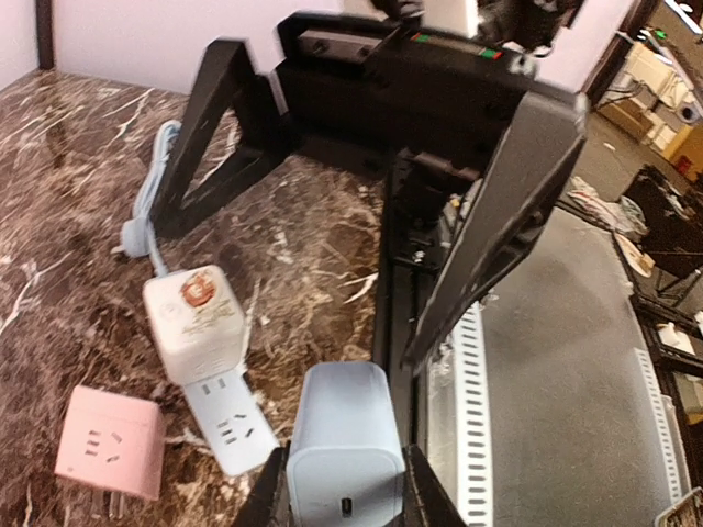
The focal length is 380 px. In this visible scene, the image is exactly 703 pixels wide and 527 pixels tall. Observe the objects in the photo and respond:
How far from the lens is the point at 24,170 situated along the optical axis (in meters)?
0.344

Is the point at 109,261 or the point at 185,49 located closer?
the point at 109,261

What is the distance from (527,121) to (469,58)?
30 millimetres

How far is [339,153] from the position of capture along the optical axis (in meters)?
0.158

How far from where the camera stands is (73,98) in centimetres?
46.0

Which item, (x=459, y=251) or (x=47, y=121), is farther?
(x=47, y=121)

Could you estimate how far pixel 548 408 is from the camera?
13.99 inches

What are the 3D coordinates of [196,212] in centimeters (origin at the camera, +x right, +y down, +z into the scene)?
(-5.6, -2.0, 13.6)

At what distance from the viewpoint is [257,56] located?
22.14 inches

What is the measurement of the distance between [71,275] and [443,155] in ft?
1.101

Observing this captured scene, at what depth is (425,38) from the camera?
0.107 metres

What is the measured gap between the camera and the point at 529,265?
51.2 cm

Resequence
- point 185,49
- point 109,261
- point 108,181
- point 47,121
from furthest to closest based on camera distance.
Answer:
point 185,49
point 47,121
point 108,181
point 109,261

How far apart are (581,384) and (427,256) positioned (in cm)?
26.0

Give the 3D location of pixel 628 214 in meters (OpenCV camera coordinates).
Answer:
(2.471, -0.435, 2.584)

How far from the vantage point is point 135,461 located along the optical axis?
175 millimetres

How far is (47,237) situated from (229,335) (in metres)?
0.258

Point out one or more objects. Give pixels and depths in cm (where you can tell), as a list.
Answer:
- white adapter [192,318]: 21.8 cm
- plug [343,461]: 7.6 cm
- pale blue cord [147,194]
- blue power strip [233,426]: 23.8 cm
- pink cube socket [110,450]: 17.3 cm
